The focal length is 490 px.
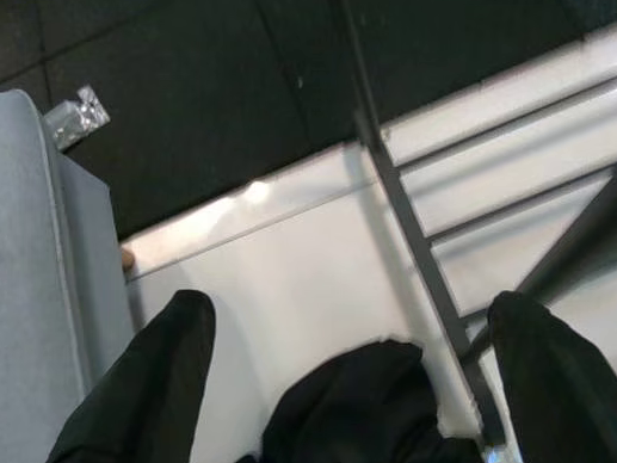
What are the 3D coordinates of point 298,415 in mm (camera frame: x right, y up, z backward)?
(-11, -229, -590)

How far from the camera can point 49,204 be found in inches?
17.00

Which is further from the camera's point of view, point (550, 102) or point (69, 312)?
point (550, 102)

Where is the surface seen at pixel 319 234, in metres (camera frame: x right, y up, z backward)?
(0.016, -0.005, -0.696)

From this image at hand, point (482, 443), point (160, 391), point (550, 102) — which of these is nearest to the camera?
point (160, 391)

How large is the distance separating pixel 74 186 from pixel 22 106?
8.7cm

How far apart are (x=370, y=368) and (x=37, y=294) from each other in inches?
14.55

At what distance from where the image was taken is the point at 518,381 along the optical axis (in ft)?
0.298

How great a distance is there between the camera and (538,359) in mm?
82

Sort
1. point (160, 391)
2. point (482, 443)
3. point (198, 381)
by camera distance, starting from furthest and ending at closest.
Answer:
point (482, 443)
point (198, 381)
point (160, 391)

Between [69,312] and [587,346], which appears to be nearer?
[587,346]

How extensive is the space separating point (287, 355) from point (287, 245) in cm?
15.7

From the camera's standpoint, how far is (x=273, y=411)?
24.72 inches

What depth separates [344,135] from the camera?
28.65 inches

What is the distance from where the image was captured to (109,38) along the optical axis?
2.965ft

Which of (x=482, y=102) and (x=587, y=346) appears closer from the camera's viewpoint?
(x=587, y=346)

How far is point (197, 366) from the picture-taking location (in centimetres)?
9.1

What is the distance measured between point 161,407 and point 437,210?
62.8cm

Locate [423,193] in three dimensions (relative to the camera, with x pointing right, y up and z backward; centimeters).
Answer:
(16.1, 5.2, -67.7)

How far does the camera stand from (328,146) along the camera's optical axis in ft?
2.412

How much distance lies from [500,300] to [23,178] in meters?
0.448

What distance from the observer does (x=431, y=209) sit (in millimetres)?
666

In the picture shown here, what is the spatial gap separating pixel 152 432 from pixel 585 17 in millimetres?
833
